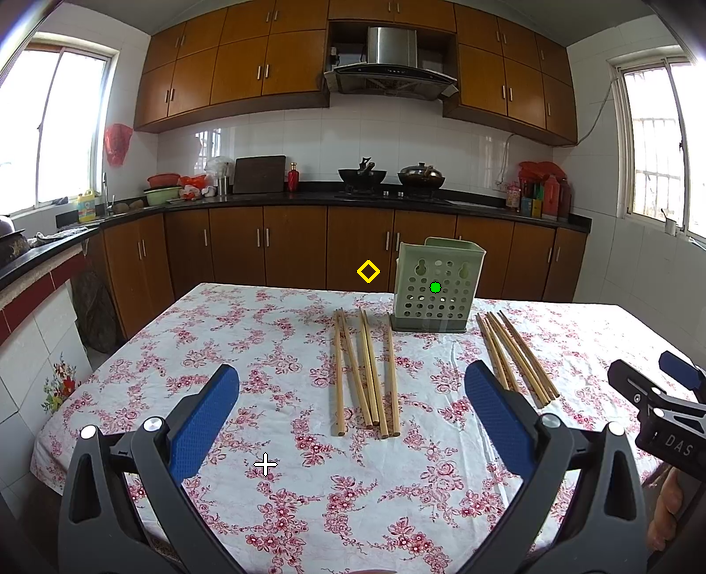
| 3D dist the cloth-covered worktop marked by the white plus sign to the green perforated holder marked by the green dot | 12.8 in |
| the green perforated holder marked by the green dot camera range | 15.7 in |
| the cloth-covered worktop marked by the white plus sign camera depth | 7.6 in |
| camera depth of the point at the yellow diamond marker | 63.3 in |
